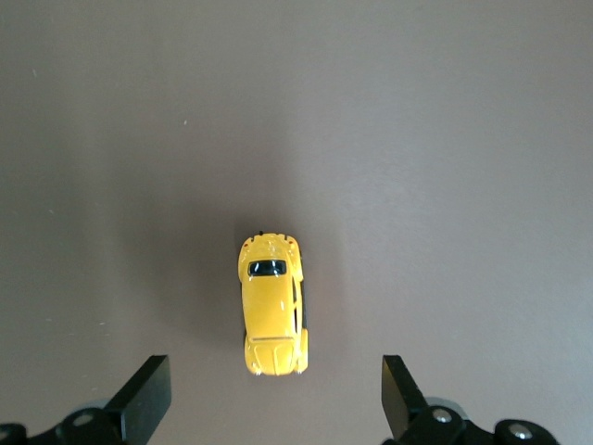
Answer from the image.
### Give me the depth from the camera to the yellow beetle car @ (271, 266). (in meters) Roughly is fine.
0.24 meters

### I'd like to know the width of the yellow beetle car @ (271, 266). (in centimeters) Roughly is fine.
4 centimeters

